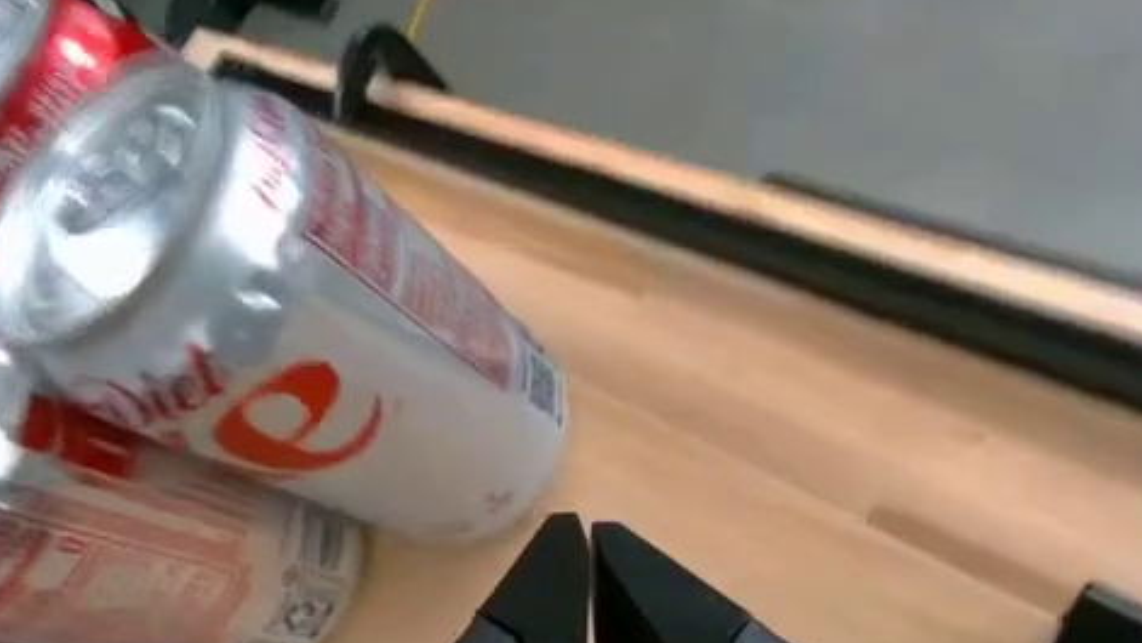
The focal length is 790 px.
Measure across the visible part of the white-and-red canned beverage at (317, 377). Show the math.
Physical size ~ 13.1 cm
Opposite edges: (57, 136), (484, 532)
Size in the image = sqrt((484 - 57)**2 + (532 - 136)**2) = 582 px
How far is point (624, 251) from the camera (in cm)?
40.5
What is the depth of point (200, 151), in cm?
12.8
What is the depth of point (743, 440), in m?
0.345
